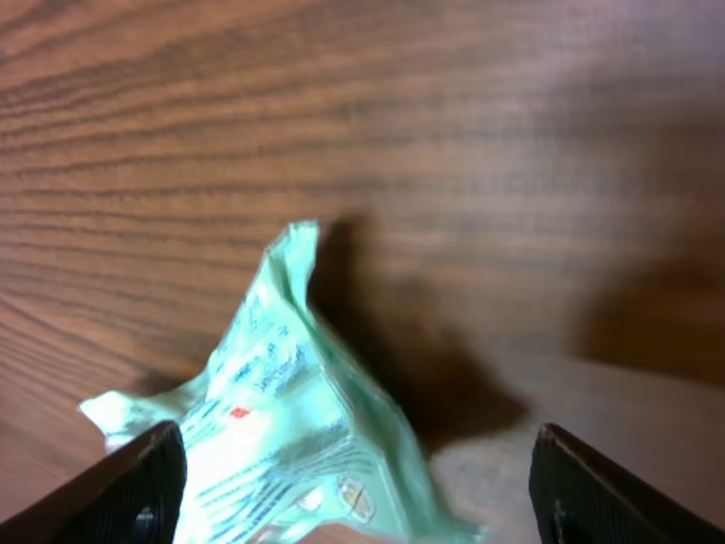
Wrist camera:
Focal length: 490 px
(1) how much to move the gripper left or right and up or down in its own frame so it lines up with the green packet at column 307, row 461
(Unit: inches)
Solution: 0.5 left, then 1.2 down
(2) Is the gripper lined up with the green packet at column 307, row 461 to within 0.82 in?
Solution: no
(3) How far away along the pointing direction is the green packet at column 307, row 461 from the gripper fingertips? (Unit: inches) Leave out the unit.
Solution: 1.0
